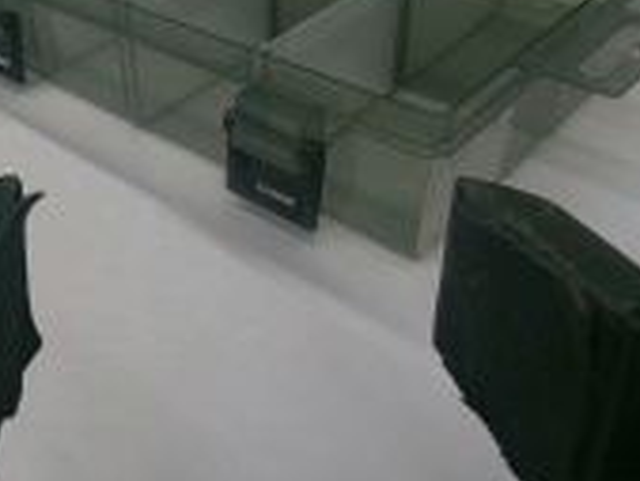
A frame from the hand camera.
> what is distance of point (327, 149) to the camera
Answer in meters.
0.192
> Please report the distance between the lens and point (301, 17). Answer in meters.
0.262
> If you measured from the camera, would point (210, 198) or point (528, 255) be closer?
point (528, 255)
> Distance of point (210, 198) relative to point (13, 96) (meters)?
0.087
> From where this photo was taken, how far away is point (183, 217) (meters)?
0.211
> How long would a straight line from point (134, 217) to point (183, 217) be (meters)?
0.013
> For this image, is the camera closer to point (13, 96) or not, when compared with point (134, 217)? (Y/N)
N.
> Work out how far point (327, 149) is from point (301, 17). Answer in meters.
0.087
